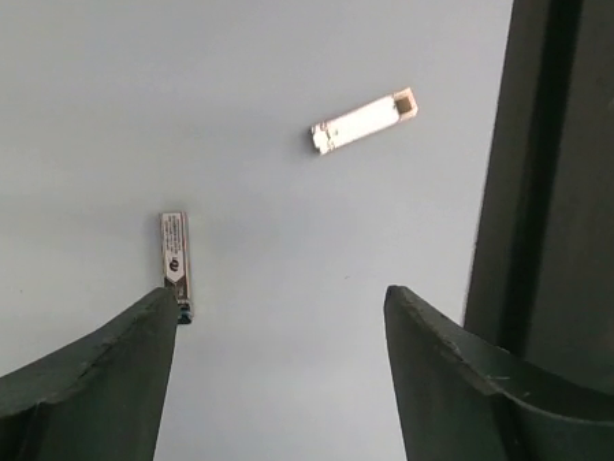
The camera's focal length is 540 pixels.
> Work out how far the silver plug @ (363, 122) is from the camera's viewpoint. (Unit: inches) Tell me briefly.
In camera coordinates, the silver plug @ (363, 122) has a depth of 11.1 inches.
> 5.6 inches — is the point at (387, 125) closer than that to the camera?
no
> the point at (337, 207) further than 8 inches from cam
yes
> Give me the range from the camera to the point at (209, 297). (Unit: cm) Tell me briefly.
From the viewpoint of this photo, the point at (209, 297) is 28.3 centimetres away.
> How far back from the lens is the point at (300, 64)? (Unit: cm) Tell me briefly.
In this image, the depth of the point at (300, 64) is roughly 27.6 centimetres.
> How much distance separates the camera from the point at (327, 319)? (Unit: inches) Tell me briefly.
The distance between the lens and the point at (327, 319) is 11.4 inches.
